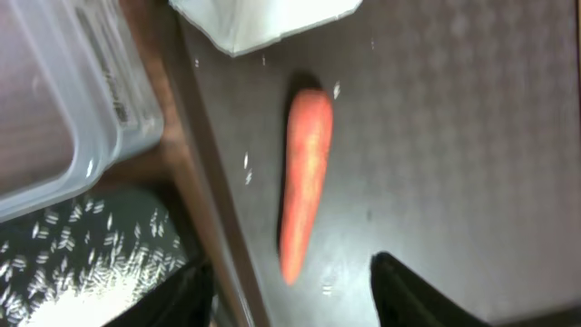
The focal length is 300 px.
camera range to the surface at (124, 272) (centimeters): 22
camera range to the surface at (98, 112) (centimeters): 12
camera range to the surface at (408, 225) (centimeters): 22
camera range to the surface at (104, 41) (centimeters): 15
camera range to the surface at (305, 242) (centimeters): 21
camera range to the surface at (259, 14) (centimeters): 18
